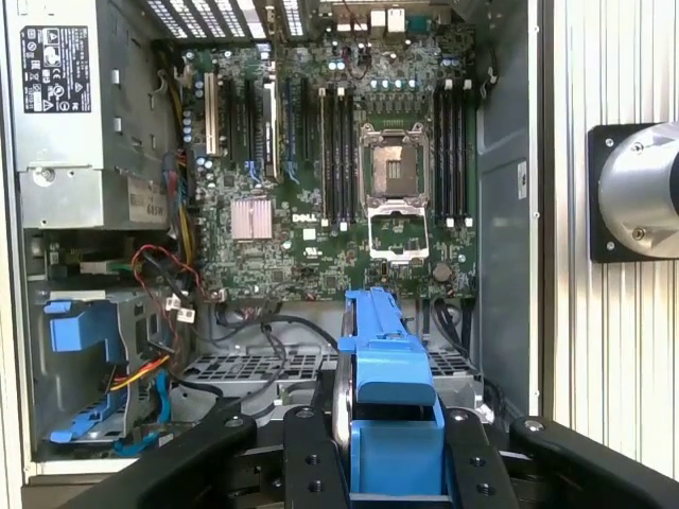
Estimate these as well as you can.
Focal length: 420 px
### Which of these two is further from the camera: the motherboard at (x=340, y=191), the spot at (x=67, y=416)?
motherboard at (x=340, y=191)

